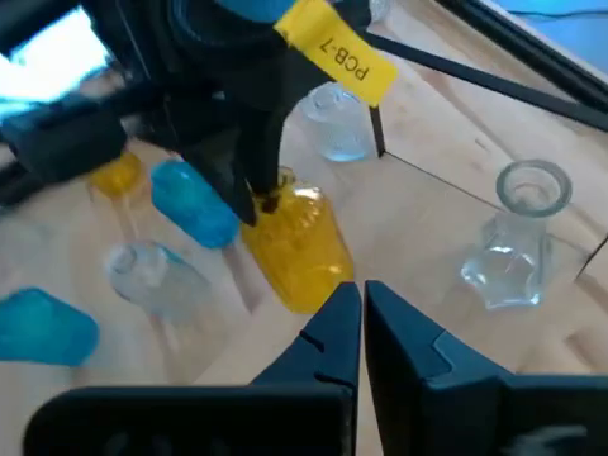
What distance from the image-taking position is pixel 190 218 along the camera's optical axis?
16.42 inches

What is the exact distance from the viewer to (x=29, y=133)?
0.486 feet

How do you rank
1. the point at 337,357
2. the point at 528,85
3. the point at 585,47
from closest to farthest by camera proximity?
1. the point at 337,357
2. the point at 528,85
3. the point at 585,47

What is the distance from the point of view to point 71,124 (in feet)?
0.508

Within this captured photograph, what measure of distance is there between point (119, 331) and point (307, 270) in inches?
11.32

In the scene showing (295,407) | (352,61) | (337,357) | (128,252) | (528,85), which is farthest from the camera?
(528,85)

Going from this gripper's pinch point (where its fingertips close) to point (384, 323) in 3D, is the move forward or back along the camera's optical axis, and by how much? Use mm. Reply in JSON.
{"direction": "back", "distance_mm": 30}

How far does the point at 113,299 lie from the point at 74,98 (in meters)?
0.361

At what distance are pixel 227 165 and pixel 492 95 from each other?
0.367 meters

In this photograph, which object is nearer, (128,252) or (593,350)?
(593,350)

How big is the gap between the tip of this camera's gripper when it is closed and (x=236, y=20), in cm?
11.1

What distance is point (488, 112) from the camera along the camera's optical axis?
44.4cm

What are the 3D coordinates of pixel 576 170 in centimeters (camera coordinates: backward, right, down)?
(-38.5, 26.5, -5.6)

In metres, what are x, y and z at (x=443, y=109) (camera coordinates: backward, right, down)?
(-0.464, 0.161, -0.136)

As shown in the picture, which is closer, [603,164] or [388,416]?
[388,416]

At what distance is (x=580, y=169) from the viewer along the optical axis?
0.384m

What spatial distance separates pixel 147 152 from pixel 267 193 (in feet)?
1.288

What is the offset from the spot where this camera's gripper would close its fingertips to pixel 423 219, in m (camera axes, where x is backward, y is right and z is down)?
(-0.252, 0.091, -0.026)

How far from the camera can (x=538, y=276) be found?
308 millimetres

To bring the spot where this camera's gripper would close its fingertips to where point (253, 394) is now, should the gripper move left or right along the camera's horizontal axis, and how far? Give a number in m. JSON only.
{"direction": "left", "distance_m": 0.020}

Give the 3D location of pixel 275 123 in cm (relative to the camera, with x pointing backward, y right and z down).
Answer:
(-21.1, -1.4, -5.3)

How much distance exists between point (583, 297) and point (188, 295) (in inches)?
14.38

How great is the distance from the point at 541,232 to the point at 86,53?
78.7 cm

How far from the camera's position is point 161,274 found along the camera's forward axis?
1.265 ft

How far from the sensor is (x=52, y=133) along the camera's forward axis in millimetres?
151

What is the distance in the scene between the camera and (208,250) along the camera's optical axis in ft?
1.541

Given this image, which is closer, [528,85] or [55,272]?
[528,85]
